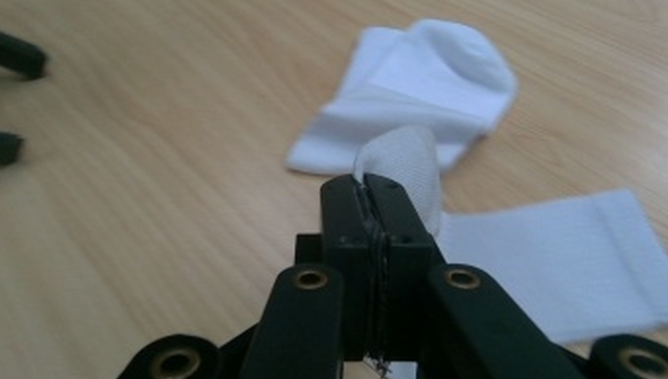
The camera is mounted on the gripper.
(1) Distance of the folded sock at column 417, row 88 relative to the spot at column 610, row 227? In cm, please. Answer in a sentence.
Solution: Taking depth into account, the spot at column 610, row 227 and the folded sock at column 417, row 88 are 13.4cm apart.
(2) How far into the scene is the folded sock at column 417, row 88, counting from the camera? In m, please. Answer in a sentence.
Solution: Measured from the camera, the folded sock at column 417, row 88 is 0.275m away.
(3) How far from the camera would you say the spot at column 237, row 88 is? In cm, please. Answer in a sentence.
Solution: From the viewpoint of this photo, the spot at column 237, row 88 is 29.2cm away.
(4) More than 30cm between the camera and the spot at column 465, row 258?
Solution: No
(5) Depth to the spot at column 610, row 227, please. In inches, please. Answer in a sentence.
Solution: The distance from the camera to the spot at column 610, row 227 is 8.9in.
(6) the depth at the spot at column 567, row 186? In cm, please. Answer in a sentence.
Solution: The distance from the camera to the spot at column 567, row 186 is 24.2cm.
